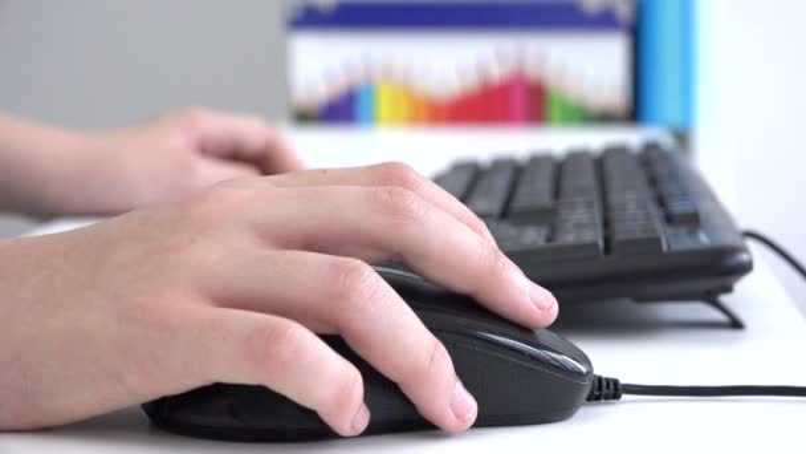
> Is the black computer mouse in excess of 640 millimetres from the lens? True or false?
false
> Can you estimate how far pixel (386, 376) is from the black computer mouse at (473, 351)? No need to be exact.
~27 millimetres
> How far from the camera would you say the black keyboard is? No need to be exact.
~637 millimetres
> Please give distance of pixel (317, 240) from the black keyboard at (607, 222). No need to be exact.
~163 millimetres
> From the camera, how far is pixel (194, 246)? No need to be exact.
~497 millimetres
